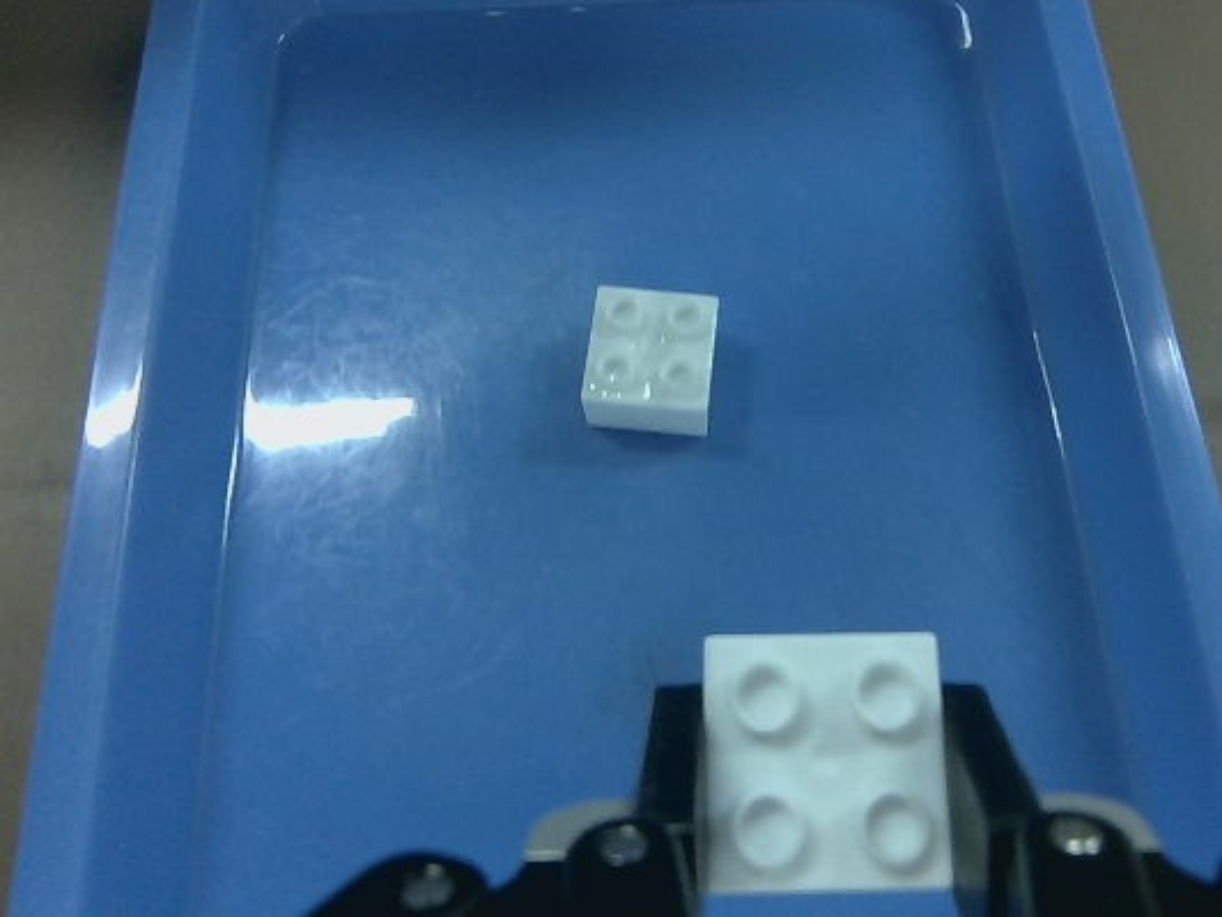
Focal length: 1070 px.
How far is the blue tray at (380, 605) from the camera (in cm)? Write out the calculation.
Actual size: about 25.9 cm
Edges: (90, 413), (1180, 357)
Apparent size = sqrt((1180 - 90)^2 + (413 - 357)^2) = 1091 px
Distance = focal length * actual size / apparent size = 1070 * 25.9 / 1091 = 25.4 cm
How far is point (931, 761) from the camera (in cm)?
14.1
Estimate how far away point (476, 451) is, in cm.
27.9
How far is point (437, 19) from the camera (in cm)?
33.3
